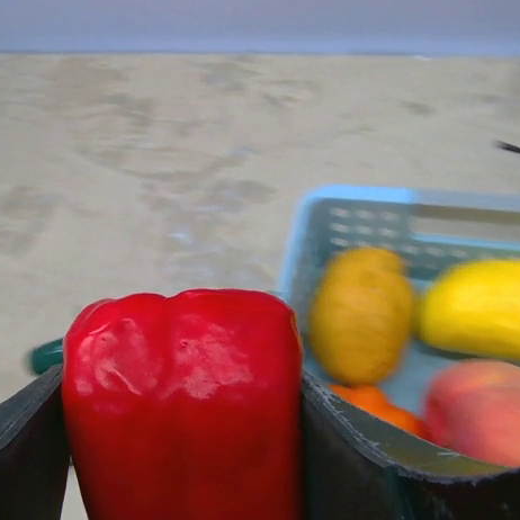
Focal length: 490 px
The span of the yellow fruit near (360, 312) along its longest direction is 0.084 metres.
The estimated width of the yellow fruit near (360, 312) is 0.059 metres.
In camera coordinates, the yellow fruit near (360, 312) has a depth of 0.289 metres.
